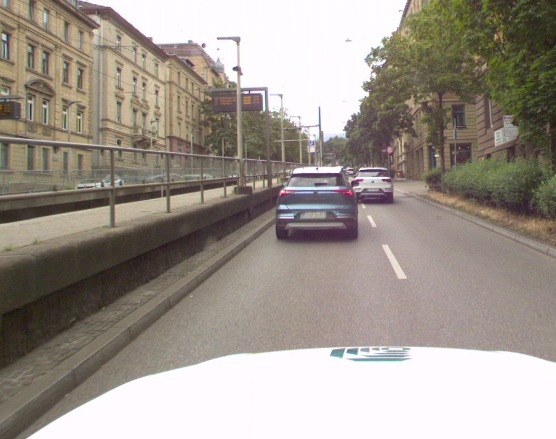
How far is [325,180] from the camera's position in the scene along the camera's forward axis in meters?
9.82

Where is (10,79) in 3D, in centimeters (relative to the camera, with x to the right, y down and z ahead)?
(-1681, -910, 3445)

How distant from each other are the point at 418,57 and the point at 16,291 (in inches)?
655

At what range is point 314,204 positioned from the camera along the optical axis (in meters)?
9.72

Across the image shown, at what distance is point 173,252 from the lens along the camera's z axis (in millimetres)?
7493

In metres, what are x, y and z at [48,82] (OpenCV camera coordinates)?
(-16.25, -10.01, 38.40)

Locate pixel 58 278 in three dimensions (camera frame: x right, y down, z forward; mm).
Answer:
(-1743, 448, 4524)

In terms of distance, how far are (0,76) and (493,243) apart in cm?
3345

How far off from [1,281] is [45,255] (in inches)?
21.8

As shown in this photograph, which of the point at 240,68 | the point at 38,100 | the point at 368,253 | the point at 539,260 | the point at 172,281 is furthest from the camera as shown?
the point at 38,100

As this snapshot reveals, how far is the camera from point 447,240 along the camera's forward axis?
9.91m

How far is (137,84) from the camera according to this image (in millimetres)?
53699

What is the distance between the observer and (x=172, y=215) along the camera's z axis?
7.32 metres

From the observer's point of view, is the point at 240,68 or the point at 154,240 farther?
the point at 240,68

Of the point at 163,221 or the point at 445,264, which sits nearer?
the point at 163,221

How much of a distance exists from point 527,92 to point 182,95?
208 feet

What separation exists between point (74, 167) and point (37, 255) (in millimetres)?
40626

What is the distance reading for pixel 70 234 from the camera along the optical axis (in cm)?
546

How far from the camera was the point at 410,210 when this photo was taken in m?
17.0

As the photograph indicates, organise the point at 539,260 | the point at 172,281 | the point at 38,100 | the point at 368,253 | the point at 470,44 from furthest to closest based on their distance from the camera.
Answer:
the point at 38,100
the point at 470,44
the point at 368,253
the point at 539,260
the point at 172,281

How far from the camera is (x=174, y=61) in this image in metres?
64.9

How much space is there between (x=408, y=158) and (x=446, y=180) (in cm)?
3618

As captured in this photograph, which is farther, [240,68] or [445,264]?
[240,68]
